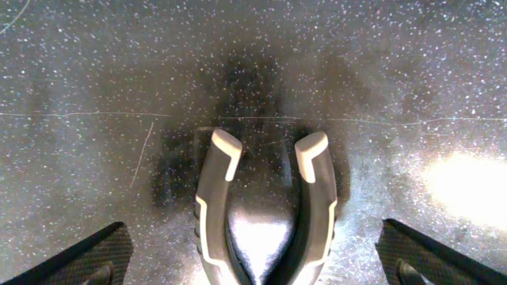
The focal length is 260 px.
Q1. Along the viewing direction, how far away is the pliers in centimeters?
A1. approximately 10.9 centimetres

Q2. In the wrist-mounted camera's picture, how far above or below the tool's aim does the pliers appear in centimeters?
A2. 2.1 centimetres down

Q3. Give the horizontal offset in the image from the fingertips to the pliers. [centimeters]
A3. 2.1 centimetres to the right

